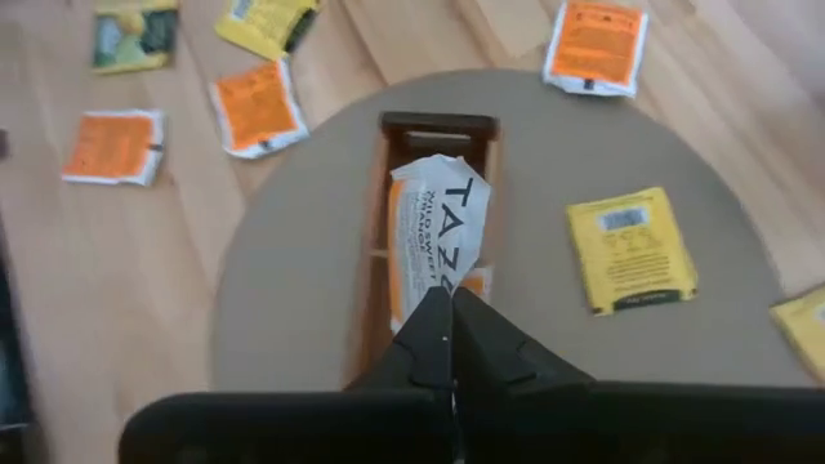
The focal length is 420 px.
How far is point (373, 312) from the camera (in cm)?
26.0
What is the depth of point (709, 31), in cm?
30.5
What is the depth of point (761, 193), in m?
0.28
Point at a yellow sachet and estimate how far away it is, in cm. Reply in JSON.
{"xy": [637, 264], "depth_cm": 26.8}
